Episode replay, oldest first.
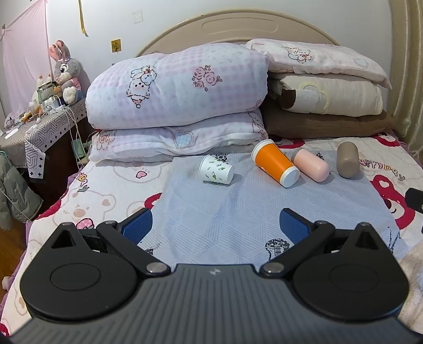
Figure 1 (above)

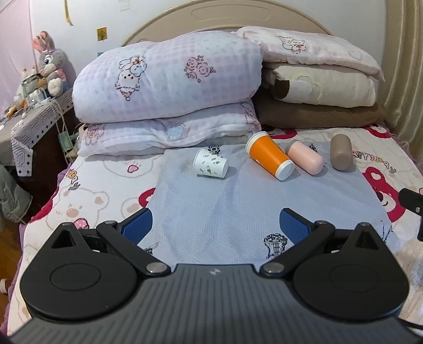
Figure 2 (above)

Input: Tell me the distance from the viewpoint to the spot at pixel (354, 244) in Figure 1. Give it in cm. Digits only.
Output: 6.7
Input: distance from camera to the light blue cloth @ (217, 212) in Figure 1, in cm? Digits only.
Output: 47.4
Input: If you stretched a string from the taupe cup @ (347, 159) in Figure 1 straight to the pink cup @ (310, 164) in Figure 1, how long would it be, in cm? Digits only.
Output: 12.1
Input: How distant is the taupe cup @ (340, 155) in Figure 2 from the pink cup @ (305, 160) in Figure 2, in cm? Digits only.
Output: 11.9
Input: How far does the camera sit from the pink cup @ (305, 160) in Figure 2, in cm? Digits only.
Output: 52.0
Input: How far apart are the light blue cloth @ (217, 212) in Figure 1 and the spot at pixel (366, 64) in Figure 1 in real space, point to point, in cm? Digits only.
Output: 82.9
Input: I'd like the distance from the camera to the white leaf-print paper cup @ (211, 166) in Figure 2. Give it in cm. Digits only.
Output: 52.9
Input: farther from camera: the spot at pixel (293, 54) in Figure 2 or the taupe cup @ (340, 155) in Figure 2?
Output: spot at pixel (293, 54) in Figure 2
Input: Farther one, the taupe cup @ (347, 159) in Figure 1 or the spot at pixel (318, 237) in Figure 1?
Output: taupe cup @ (347, 159) in Figure 1
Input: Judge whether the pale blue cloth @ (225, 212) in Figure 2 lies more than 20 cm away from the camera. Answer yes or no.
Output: yes
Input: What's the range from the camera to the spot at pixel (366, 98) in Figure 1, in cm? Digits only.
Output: 59.0
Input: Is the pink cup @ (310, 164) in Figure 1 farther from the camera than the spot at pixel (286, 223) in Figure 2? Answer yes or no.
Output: yes
